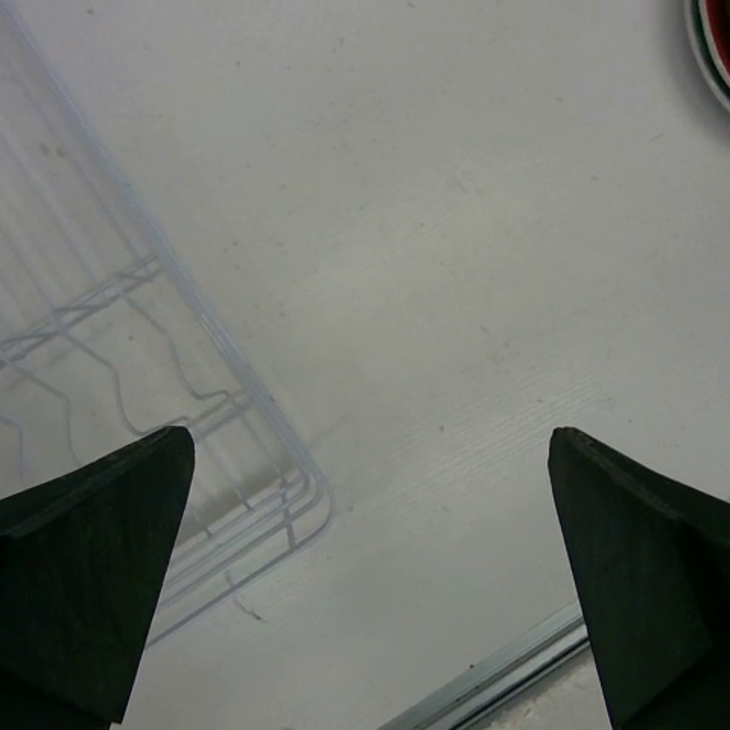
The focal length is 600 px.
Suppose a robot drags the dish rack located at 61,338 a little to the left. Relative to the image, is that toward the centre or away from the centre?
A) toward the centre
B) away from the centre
B) away from the centre
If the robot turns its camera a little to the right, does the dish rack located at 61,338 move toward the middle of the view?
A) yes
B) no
B) no
